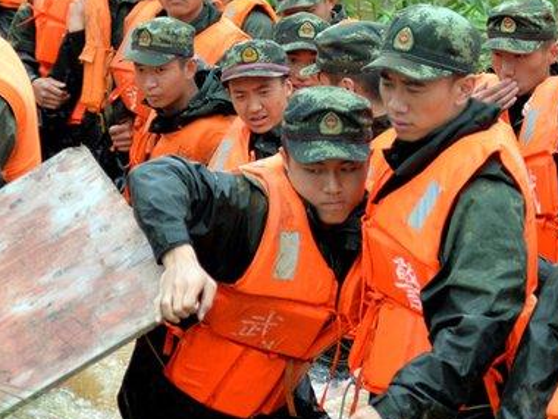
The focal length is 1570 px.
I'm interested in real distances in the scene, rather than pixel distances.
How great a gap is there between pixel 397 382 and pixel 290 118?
108 cm

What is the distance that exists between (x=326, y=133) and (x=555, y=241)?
6.04 ft

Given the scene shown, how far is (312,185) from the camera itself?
505cm

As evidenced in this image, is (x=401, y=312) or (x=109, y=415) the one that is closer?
(x=401, y=312)

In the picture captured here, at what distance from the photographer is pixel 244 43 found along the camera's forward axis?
6.28 m

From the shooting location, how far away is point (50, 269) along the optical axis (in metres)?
4.45

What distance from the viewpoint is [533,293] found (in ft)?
15.5

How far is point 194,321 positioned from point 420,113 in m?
1.04

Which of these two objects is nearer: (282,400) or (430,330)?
(430,330)

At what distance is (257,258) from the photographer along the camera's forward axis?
4.96 m

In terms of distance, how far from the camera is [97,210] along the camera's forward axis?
181 inches

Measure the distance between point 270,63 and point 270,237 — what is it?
1.41 meters

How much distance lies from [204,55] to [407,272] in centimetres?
294

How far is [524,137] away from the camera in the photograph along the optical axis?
6.60 meters

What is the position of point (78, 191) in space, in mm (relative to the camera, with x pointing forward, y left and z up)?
(4623, 592, 52)

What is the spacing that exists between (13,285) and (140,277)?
0.36 metres

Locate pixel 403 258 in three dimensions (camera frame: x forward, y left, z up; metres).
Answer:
(4.60, -0.36, -0.14)

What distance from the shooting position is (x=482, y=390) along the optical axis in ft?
16.0

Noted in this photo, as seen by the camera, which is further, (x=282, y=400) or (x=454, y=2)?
(x=454, y=2)

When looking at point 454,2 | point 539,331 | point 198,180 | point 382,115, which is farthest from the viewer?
point 454,2

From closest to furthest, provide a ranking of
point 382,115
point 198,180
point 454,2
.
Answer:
point 198,180
point 382,115
point 454,2

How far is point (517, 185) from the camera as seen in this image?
15.0 feet

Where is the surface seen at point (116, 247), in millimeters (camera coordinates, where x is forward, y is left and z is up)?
(4530, 470, -110)
